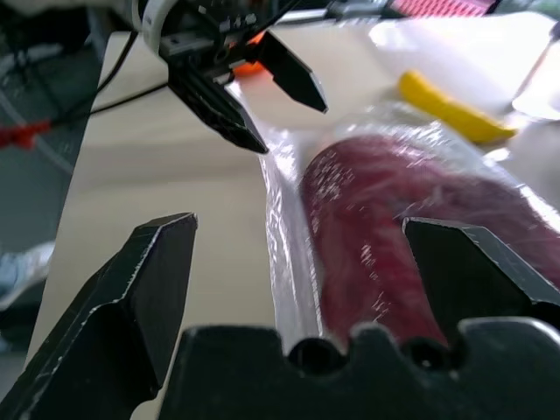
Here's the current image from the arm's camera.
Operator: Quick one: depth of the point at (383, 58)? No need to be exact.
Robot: About 46 centimetres
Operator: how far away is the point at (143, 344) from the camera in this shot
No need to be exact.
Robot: About 6 centimetres
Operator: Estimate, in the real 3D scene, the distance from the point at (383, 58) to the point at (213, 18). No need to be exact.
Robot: About 31 centimetres
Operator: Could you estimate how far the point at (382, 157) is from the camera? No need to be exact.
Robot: About 25 centimetres
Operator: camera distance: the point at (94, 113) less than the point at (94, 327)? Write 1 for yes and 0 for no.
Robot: 0
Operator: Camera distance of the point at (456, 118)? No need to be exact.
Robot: About 32 centimetres
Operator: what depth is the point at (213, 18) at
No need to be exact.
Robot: About 22 centimetres
